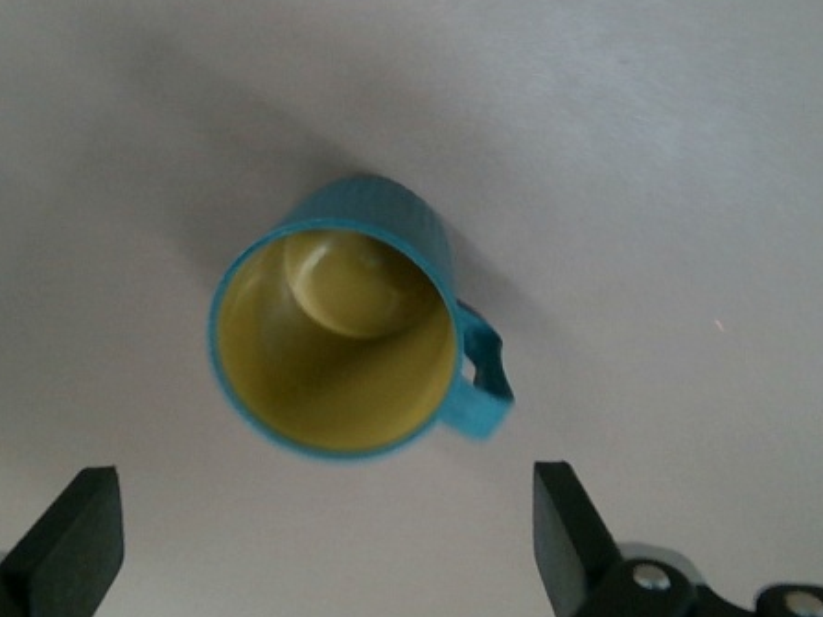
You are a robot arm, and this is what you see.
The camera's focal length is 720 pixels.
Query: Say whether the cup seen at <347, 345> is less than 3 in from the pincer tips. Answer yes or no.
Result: No
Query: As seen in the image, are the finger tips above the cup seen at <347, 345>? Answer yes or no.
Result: No
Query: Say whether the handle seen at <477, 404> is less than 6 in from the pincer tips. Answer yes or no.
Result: Yes
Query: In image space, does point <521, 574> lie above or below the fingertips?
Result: Below
